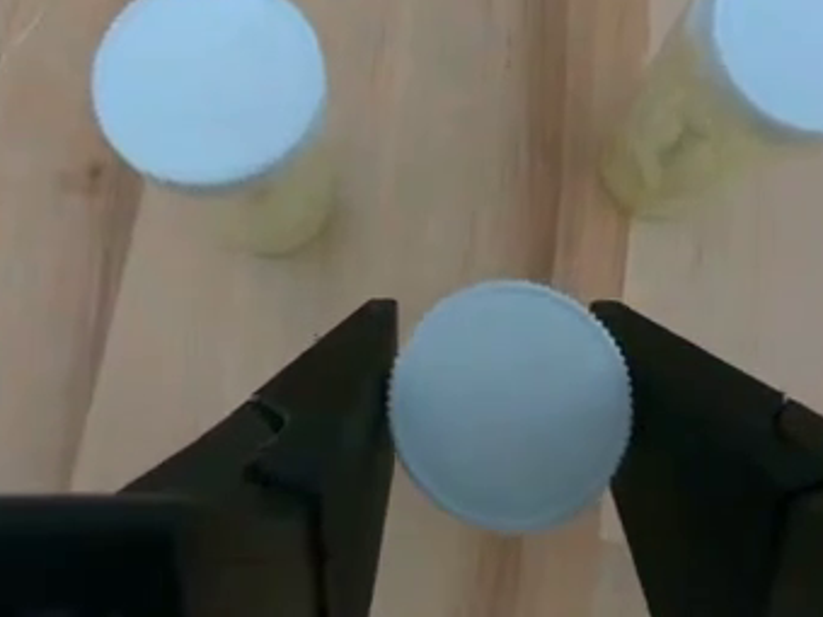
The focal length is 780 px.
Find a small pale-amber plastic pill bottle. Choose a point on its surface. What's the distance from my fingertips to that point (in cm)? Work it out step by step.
Where the fingertips would meet: pixel (508, 330), depth ≈ 10.9 cm
Small pale-amber plastic pill bottle: pixel (507, 407), depth ≈ 8.2 cm
Ahead = object depth − fingertip depth = 8.2 − 10.9 = -2.7 cm
Right of the fingertips ≈ -0.3 cm
Down from the fingertips ≈ 0.4 cm
Straight-line distance = √(ahead² + right² + down²) = √((-2.7)² + (-0.3)² + 0.4²) = 2.7 cm
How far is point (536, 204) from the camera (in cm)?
15.1
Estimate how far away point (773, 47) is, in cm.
9.4
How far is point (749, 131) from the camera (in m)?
0.097
